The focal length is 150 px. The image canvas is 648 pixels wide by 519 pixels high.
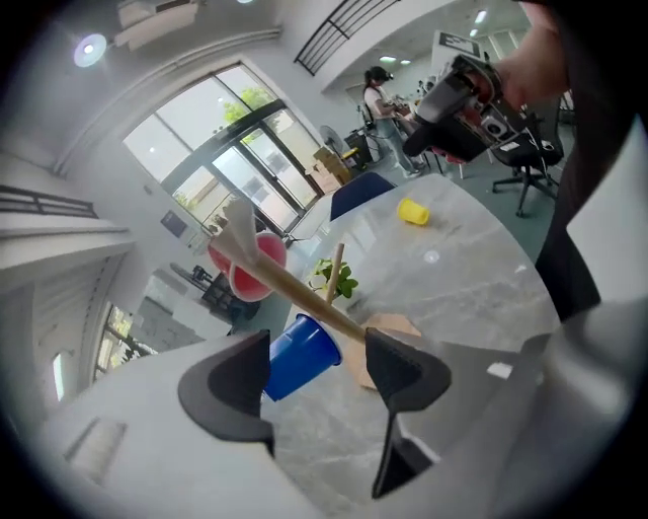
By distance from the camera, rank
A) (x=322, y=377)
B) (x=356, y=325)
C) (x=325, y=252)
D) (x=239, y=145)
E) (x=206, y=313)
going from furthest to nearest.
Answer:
(x=239, y=145)
(x=206, y=313)
(x=325, y=252)
(x=322, y=377)
(x=356, y=325)

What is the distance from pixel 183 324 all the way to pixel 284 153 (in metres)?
4.14

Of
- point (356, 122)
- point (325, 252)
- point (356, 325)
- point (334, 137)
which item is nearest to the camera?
point (356, 325)

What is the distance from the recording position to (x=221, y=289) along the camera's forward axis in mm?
2051

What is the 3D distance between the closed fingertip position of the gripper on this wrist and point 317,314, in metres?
0.04

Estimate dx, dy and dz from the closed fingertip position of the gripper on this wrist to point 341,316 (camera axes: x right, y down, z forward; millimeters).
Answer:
(19, 19, 63)

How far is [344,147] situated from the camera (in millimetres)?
3651

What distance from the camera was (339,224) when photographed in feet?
2.44

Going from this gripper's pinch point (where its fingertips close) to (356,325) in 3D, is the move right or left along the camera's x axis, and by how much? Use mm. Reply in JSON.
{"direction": "right", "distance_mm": 43}

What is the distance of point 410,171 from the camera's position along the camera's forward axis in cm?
206.1

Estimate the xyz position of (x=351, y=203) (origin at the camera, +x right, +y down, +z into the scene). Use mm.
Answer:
(178, -287, 796)

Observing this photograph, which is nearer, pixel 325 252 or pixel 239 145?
pixel 325 252

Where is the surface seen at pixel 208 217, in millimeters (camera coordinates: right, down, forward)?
(-2042, -709, 2411)

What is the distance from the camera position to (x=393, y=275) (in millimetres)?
374

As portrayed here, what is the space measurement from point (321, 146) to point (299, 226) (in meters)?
2.38

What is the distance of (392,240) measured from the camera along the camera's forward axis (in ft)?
1.48

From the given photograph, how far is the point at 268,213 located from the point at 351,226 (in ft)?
10.08

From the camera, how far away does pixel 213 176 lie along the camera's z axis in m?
2.53

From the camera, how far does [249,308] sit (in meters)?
2.31

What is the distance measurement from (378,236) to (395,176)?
2.56 m

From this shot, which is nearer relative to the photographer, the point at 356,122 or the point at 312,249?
the point at 312,249

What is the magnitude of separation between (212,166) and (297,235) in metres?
2.33

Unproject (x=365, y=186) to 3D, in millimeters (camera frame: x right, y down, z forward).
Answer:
(242, -369, 747)

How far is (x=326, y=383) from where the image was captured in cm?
28.8

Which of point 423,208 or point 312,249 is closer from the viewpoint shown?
point 423,208

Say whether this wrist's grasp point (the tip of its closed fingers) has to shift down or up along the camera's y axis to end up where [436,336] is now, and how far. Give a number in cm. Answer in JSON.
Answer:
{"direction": "down", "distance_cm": 9.5}

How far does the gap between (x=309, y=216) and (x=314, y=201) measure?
633 millimetres
